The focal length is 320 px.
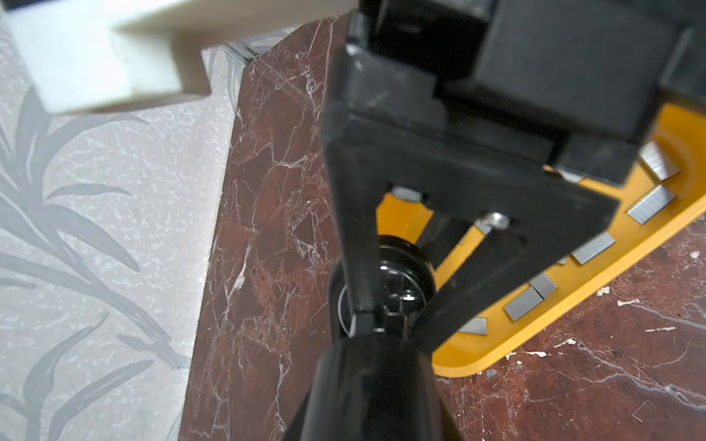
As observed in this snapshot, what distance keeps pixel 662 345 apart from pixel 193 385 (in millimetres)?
566

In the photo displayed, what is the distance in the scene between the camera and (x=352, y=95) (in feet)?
0.187

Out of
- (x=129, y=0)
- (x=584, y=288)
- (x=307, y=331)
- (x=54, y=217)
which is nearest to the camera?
(x=129, y=0)

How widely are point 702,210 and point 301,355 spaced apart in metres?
0.367

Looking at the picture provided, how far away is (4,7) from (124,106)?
0.026 m

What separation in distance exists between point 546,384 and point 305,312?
0.264m

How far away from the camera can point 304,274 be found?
0.416m

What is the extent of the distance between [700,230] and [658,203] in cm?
2.6

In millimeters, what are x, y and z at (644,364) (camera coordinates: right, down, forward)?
(189, 87, 193)

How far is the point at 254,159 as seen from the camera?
1.875 feet

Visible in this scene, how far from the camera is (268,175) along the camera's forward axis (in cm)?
53.2

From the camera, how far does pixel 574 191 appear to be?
0.061 metres

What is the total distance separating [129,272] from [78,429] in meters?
0.200

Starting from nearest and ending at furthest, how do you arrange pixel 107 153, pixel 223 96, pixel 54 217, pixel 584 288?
1. pixel 584 288
2. pixel 54 217
3. pixel 107 153
4. pixel 223 96

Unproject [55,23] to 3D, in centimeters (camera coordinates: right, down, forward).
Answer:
(-6.3, -3.9, 7.2)

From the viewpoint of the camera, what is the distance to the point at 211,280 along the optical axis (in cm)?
55.5

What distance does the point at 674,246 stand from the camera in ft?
0.649

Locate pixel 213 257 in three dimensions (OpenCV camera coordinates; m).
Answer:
(-0.239, 0.059, 0.570)

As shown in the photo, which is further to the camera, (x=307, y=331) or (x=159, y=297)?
(x=159, y=297)

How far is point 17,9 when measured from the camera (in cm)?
7.2

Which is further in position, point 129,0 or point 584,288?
point 584,288

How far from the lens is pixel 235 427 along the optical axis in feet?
1.387

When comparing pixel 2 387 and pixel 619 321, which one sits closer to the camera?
pixel 619 321
